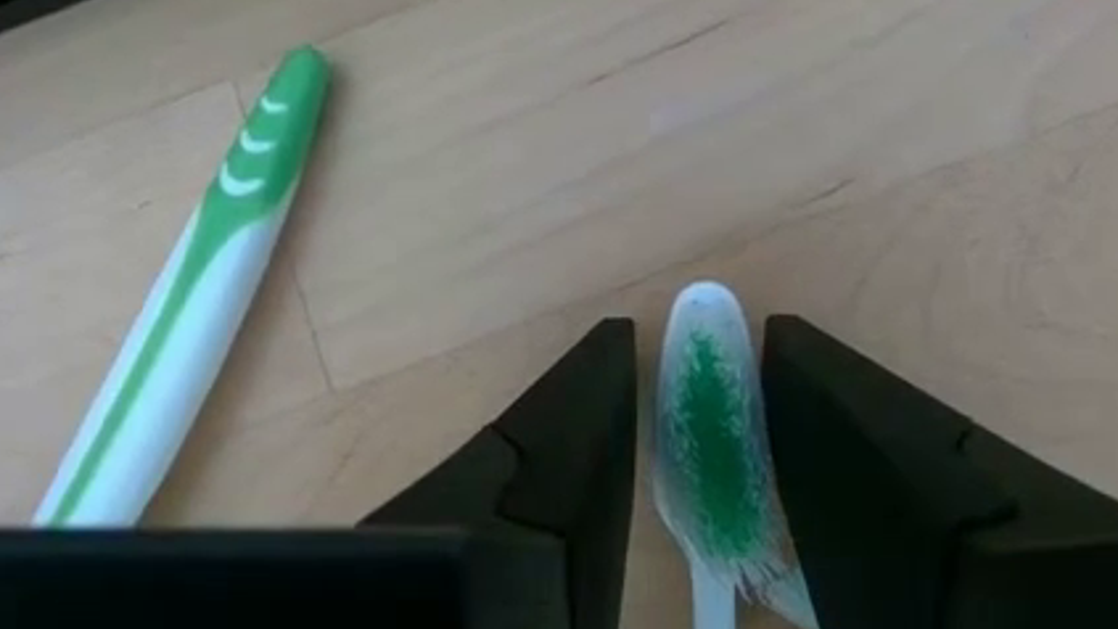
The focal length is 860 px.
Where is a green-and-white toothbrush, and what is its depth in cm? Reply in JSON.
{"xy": [146, 403], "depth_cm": 11.4}
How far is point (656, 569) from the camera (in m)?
0.112
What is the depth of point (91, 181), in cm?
12.5
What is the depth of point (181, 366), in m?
0.114
